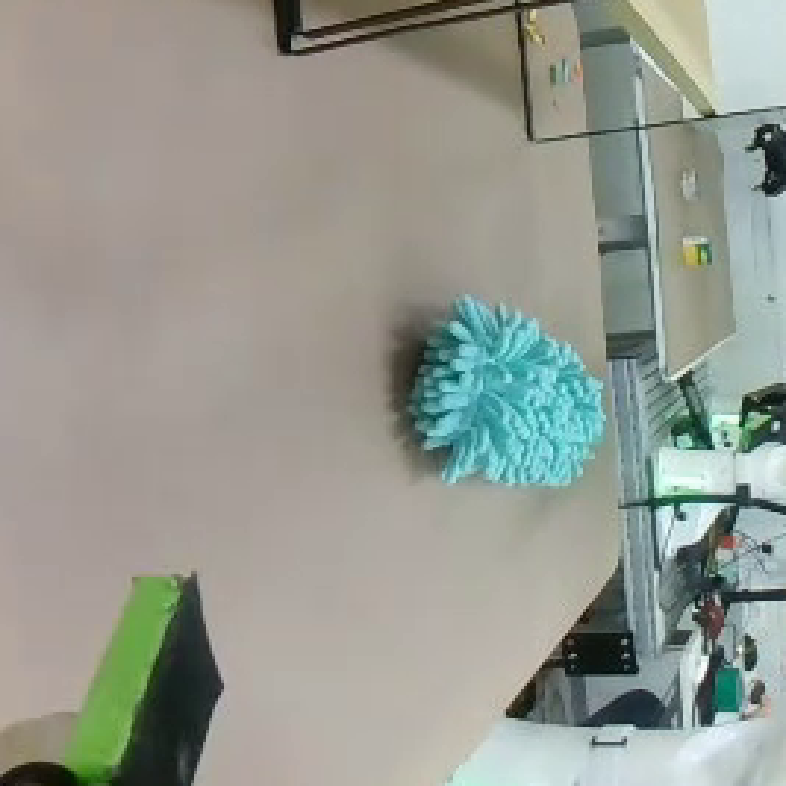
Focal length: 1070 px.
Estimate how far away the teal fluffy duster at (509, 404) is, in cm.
71.3
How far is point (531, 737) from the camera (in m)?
0.964
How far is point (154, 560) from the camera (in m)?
0.387
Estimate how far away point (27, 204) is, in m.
0.340
